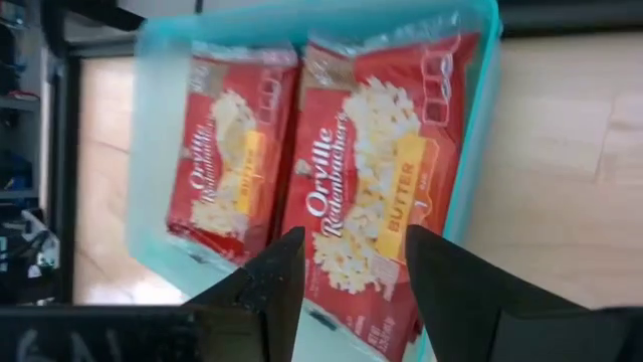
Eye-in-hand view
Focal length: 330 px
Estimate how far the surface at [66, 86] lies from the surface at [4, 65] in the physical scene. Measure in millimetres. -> 4013 mm
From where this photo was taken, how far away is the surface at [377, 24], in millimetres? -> 161 mm
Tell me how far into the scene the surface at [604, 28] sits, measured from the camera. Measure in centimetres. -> 13.8 cm
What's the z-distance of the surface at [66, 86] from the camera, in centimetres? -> 47.2 cm
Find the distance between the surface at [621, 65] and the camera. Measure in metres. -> 0.136 m
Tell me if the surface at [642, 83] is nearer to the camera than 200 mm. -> Yep
